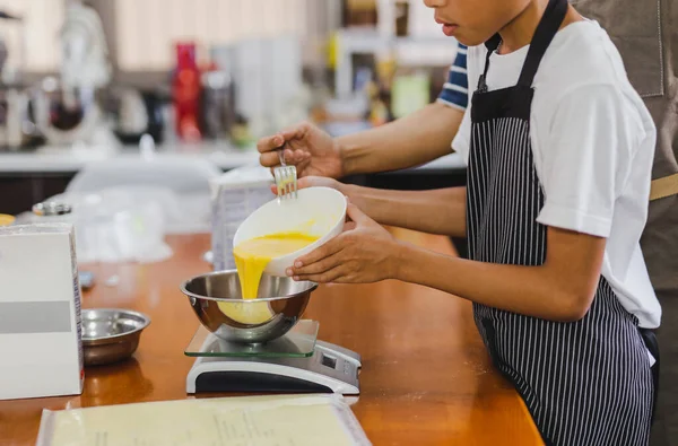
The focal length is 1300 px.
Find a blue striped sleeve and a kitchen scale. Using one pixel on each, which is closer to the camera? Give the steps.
Blue striped sleeve: pixel (457, 82), depth ≈ 190.4 cm
Kitchen scale: pixel (272, 365), depth ≈ 149.6 cm
Comparison: 149.6 < 190.4
Closer: kitchen scale
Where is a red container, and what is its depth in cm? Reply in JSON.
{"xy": [187, 93], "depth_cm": 364.8}
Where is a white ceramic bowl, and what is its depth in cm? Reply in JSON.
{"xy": [296, 218], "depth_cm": 160.4}
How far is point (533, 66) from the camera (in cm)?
149.6
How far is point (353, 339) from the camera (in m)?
1.69
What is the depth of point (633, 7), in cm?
189.5
